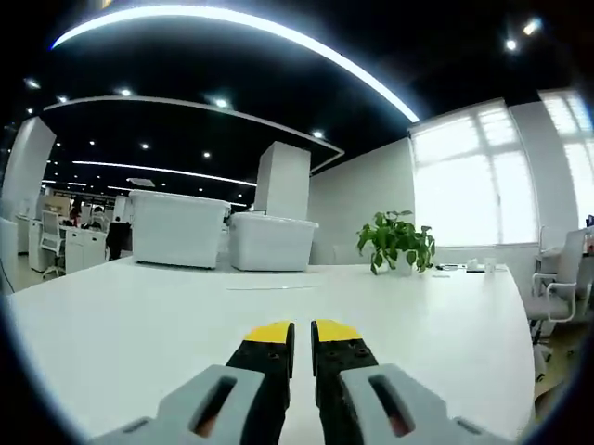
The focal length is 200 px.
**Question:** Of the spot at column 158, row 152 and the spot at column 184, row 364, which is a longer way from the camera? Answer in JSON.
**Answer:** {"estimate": "spot at column 158, row 152"}

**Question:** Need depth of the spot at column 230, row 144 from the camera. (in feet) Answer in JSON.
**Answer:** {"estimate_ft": 11.7}

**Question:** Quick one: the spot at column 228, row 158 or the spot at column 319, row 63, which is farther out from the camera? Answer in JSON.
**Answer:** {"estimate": "spot at column 228, row 158"}

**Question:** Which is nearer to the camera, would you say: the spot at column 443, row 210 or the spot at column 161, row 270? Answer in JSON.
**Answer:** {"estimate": "spot at column 161, row 270"}

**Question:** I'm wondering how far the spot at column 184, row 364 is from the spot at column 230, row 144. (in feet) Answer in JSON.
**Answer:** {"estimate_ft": 13.4}

